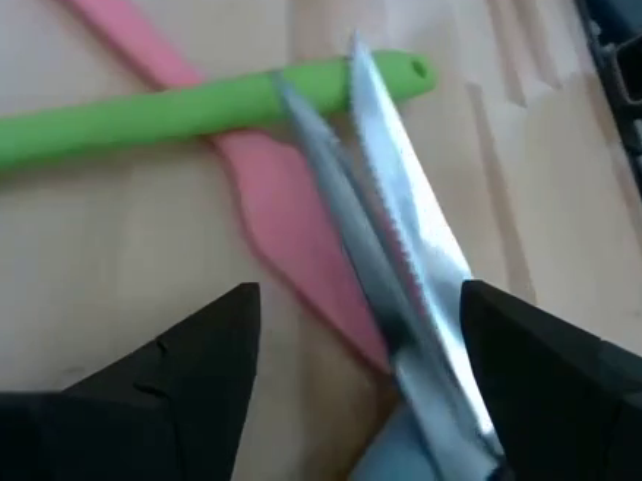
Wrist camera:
Suppose I rotate this shot 90° clockwise to make it portrait. Will the knife blades seen at column 414, row 291 sit lower or higher in the frame than the green spatula seen at column 129, row 116?
Lower
If a caption for this image read 'the green spatula seen at column 129, row 116 is on the right, the pink spatula seen at column 268, row 195 is on the left', would the caption contain an error?
Yes
Putting the knife blades seen at column 414, row 291 and the pink spatula seen at column 268, row 195 in a lunchbox without changing their sideways order in the image, on which side does the knife blades seen at column 414, row 291 end up: right or left?
Right
